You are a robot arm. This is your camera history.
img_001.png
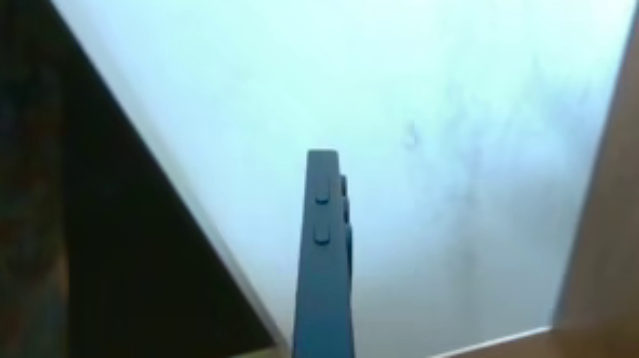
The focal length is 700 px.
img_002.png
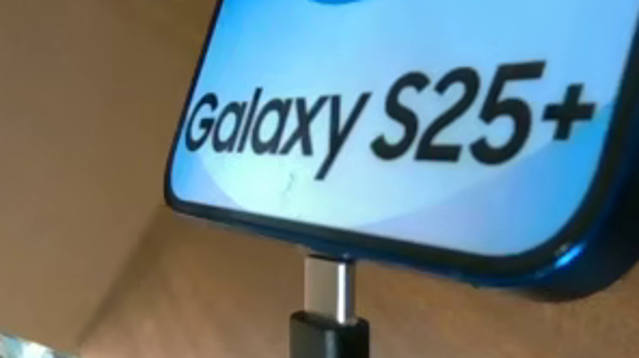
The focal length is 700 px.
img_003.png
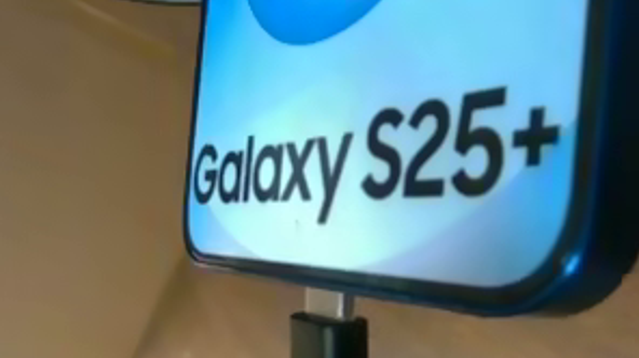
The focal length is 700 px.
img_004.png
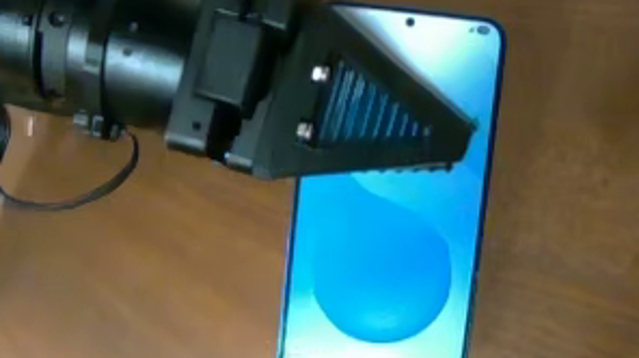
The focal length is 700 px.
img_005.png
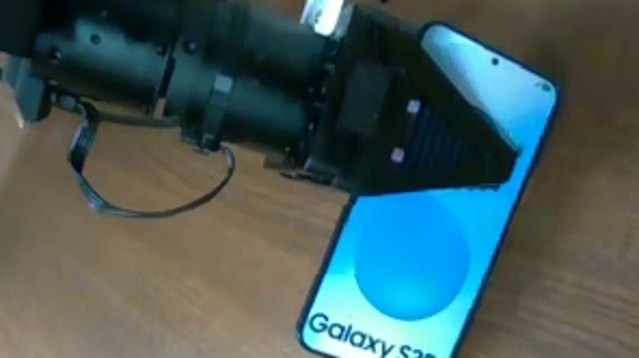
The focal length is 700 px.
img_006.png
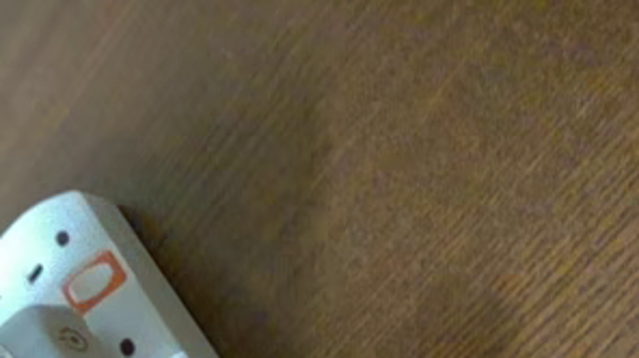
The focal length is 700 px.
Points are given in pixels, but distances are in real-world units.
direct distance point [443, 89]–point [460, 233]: 0.05 meters.
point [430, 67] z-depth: 0.23 meters.
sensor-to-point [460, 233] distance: 0.21 meters.
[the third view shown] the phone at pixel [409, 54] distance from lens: 0.08 meters.
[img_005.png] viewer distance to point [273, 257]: 0.45 meters.
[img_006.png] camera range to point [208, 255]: 0.26 meters.
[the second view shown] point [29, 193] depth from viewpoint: 0.77 meters.
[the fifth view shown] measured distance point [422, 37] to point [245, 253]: 0.21 meters.
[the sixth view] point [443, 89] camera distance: 0.22 meters.
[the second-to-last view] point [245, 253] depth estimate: 0.47 meters.
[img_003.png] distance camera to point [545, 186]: 0.06 meters.
